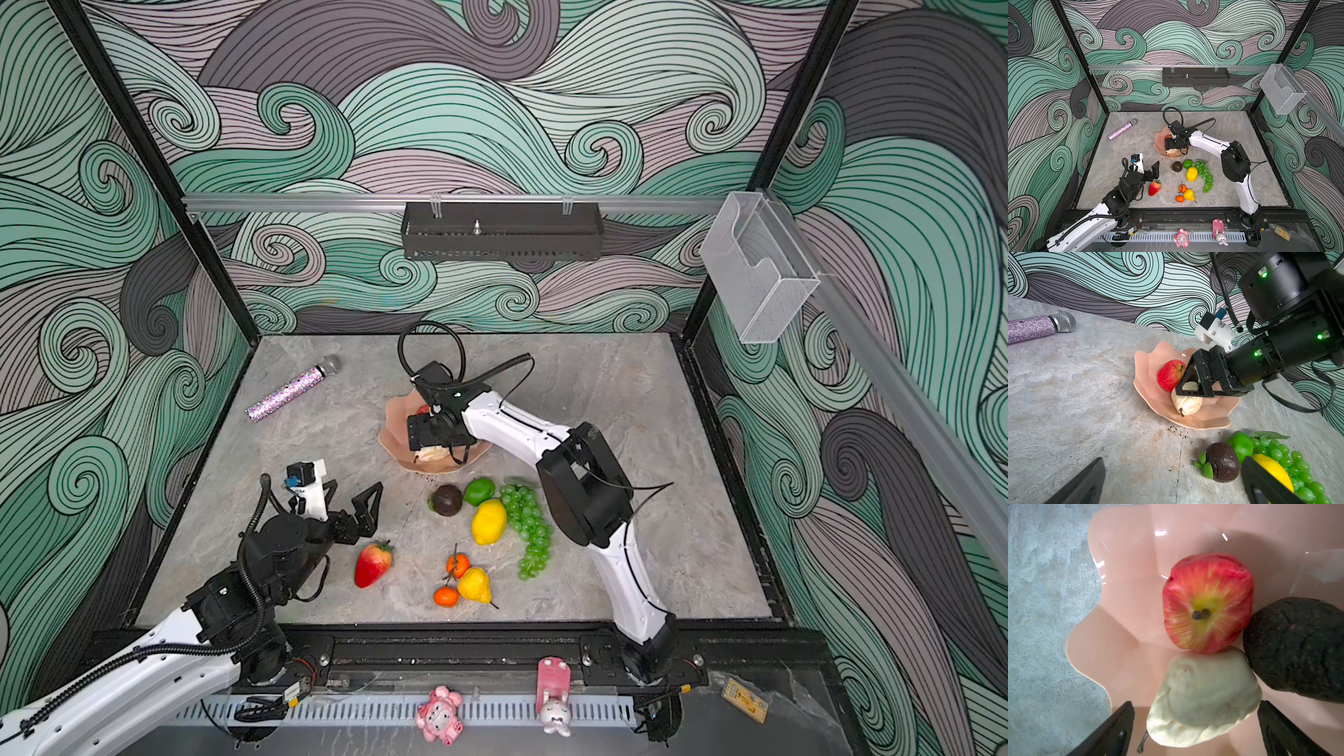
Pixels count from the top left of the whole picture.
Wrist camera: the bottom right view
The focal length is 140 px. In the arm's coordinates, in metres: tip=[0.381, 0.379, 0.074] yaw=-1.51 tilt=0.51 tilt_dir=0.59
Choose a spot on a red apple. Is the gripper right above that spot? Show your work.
Red apple: at (1209, 602)
Spot straight below the gripper: (1194, 708)
Gap right in the picture: about 0.011 m
Gap up in the picture: about 0.064 m
Picture right, in the arm's axes = (cos(yaw), sin(yaw)) = (cos(-1.51), sin(-1.51)) = (0.061, -0.998)
Picture up, in the arm's axes = (-sin(yaw), cos(yaw)) = (0.998, 0.061)
Move = gap right * picture right + gap up * picture up = 0.011 * (0.061, -0.998) + 0.064 * (0.998, 0.061) = (0.065, -0.007) m
New position = tip + move = (0.381, 0.379) + (0.065, -0.007) = (0.446, 0.372) m
Length of the move = sqrt(0.065^2 + (-0.007)^2) = 0.065 m
Lined up (within 0.02 m)? 0.065 >= 0.02, so no
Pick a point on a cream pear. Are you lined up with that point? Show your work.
Cream pear: at (1207, 689)
Spot straight below the gripper: (1194, 708)
Gap right in the picture: about 0.009 m
Gap up in the picture: about 0.014 m
Picture right, in the arm's axes = (cos(yaw), sin(yaw)) = (cos(-1.51), sin(-1.51)) = (0.061, -0.998)
Picture up, in the arm's axes = (-sin(yaw), cos(yaw)) = (0.998, 0.061)
Move = gap right * picture right + gap up * picture up = 0.009 * (0.061, -0.998) + 0.014 * (0.998, 0.061) = (0.015, -0.008) m
New position = tip + move = (0.381, 0.379) + (0.015, -0.008) = (0.396, 0.371) m
Length of the move = sqrt(0.015^2 + (-0.008)^2) = 0.017 m
Lined up (within 0.02 m)? 0.017 < 0.02, so yes
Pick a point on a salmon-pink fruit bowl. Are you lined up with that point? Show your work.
Salmon-pink fruit bowl: at (1123, 569)
Spot straight below the gripper: (1194, 708)
Gap right in the picture: about -0.068 m
Gap up in the picture: about 0.097 m
Picture right, in the arm's axes = (cos(yaw), sin(yaw)) = (cos(-1.51), sin(-1.51)) = (0.061, -0.998)
Picture up, in the arm's axes = (-sin(yaw), cos(yaw)) = (0.998, 0.061)
Move = gap right * picture right + gap up * picture up = -0.068 * (0.061, -0.998) + 0.097 * (0.998, 0.061) = (0.093, 0.074) m
New position = tip + move = (0.381, 0.379) + (0.093, 0.074) = (0.474, 0.453) m
Length of the move = sqrt(0.093^2 + 0.074^2) = 0.119 m
Lined up (within 0.02 m)? 0.119 >= 0.02, so no
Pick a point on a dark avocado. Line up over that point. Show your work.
Dark avocado: at (1316, 648)
Spot straight below the gripper: (1194, 708)
Gap right in the picture: about 0.060 m
Gap up in the picture: about 0.042 m
Picture right, in the arm's axes = (cos(yaw), sin(yaw)) = (cos(-1.51), sin(-1.51)) = (0.061, -0.998)
Picture up, in the arm's axes = (-sin(yaw), cos(yaw)) = (0.998, 0.061)
Move = gap right * picture right + gap up * picture up = 0.060 * (0.061, -0.998) + 0.042 * (0.998, 0.061) = (0.046, -0.057) m
New position = tip + move = (0.381, 0.379) + (0.046, -0.057) = (0.427, 0.322) m
Length of the move = sqrt(0.046^2 + (-0.057)^2) = 0.073 m
Already lined up (within 0.02 m)? 0.073 >= 0.02, so no
